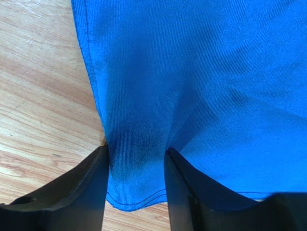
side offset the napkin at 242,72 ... 0.05 m to the right
